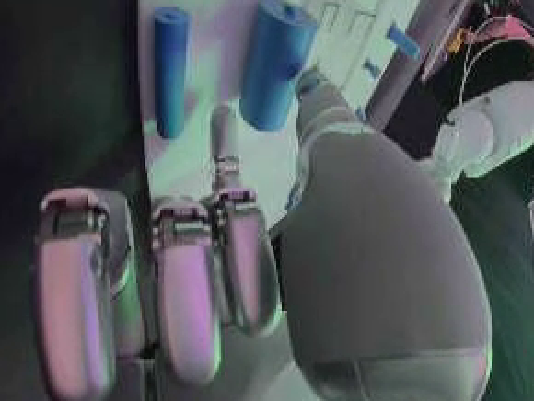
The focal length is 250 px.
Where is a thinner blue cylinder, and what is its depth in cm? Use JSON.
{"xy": [170, 68], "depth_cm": 9.9}
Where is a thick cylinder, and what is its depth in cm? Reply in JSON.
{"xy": [277, 63], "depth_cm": 12.5}
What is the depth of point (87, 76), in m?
0.082
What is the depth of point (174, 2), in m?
0.091
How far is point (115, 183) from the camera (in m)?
0.124
